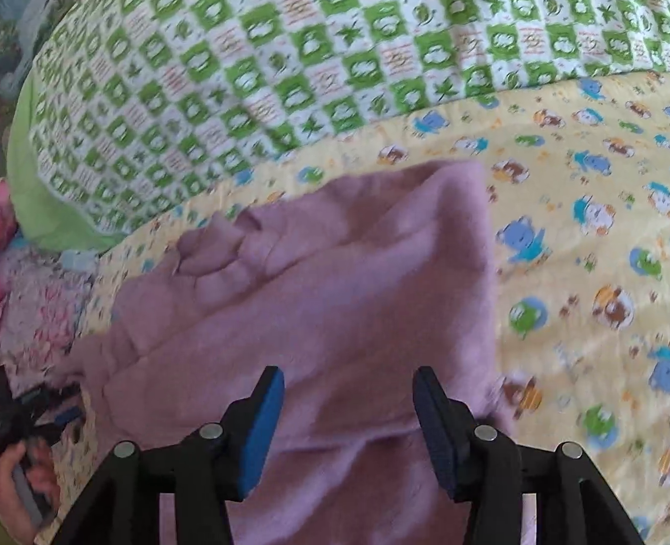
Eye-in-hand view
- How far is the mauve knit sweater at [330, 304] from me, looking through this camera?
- Maybe 23.3 cm.
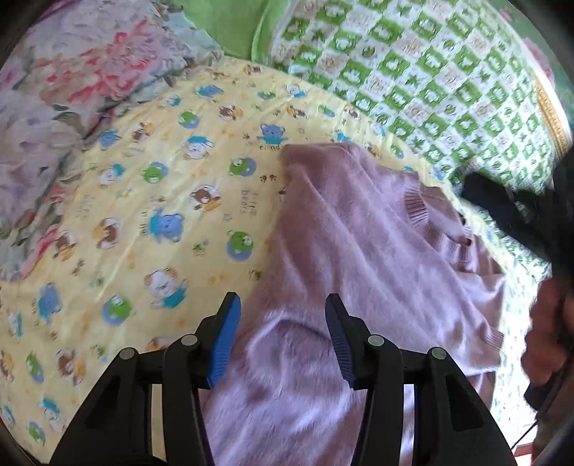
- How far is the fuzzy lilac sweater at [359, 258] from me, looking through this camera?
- Maybe 19.6 cm.
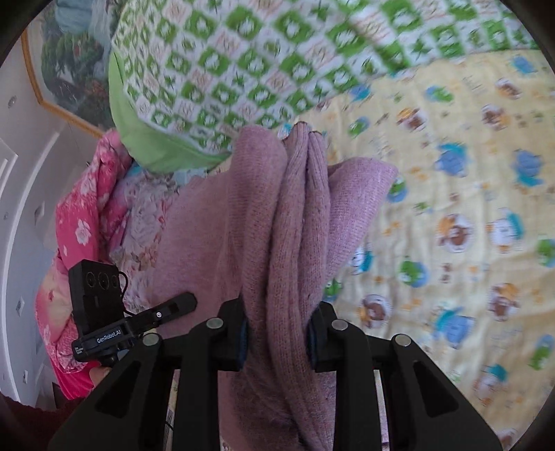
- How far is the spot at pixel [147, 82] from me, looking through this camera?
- Maybe 26.9 cm.
